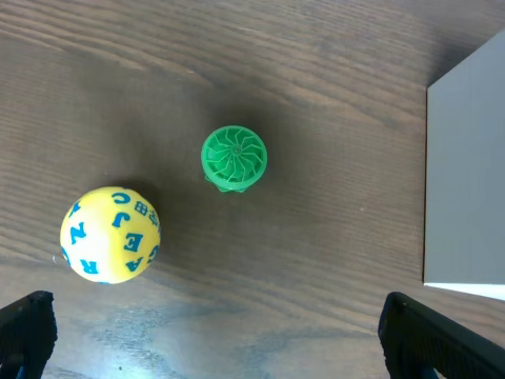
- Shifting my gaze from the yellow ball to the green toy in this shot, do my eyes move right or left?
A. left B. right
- B
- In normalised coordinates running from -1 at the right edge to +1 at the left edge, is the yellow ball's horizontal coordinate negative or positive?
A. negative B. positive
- B
